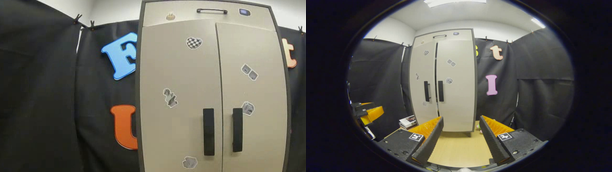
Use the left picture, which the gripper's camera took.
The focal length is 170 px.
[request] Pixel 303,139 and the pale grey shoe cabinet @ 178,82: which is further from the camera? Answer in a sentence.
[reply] Comparing pixel 303,139 with the pale grey shoe cabinet @ 178,82, the object at greater depth is pixel 303,139.
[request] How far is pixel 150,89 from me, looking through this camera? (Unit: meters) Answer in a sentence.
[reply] From where the picture was taken, pixel 150,89 is about 0.48 m away.
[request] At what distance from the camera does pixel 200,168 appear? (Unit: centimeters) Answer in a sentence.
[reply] Pixel 200,168 sits 40 cm from the camera.
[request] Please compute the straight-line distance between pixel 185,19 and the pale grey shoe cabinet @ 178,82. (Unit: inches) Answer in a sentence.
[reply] Pixel 185,19 and the pale grey shoe cabinet @ 178,82 sit about 11 in from each other.
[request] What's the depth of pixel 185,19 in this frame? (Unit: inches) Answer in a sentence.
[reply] The camera is separated from pixel 185,19 by 21 in.
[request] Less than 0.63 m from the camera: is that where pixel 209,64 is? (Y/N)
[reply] Y
